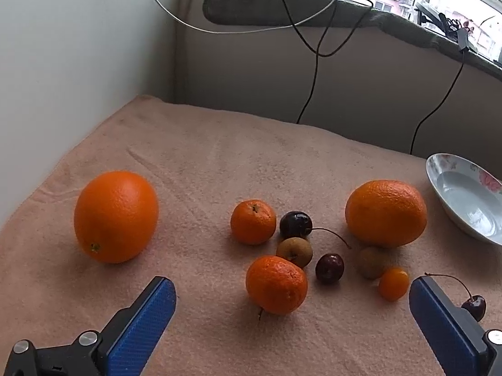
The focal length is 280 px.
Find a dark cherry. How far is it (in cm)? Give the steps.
Location: (329, 268)
Edge pixels: (329, 253), (329, 283)
Size in pixels = 283 - 253 = 30 px
Actual size ≈ 2.3 cm
Distance = focal length · actual size / size in pixels = 280 · 2.3 / 30 = 21.5 cm
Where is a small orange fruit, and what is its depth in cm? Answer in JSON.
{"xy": [276, 284], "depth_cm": 16.1}
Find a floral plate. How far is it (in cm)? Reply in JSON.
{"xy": [474, 198], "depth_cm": 34.8}
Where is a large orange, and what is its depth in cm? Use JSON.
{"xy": [117, 208], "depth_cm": 16.1}
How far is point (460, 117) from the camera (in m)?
0.499
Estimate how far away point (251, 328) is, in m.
0.170
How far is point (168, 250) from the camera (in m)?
0.201
